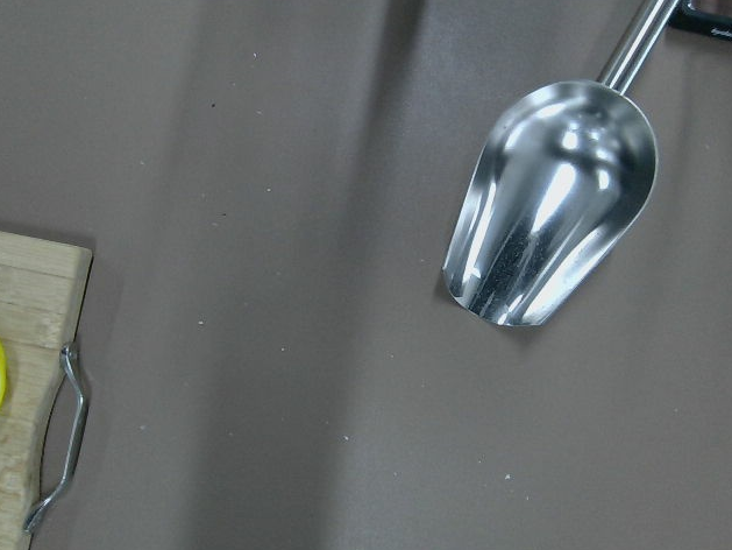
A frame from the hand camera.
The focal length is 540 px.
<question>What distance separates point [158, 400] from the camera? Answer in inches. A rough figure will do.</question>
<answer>14 inches</answer>
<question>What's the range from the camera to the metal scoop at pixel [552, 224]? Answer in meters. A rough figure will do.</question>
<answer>0.32 meters</answer>
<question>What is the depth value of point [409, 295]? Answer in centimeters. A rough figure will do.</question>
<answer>35 centimeters</answer>
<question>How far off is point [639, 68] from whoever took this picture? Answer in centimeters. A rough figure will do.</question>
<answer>32 centimeters</answer>
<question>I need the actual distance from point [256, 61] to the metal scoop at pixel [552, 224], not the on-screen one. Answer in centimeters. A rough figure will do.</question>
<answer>22 centimeters</answer>
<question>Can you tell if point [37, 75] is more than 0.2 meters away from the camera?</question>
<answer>yes</answer>
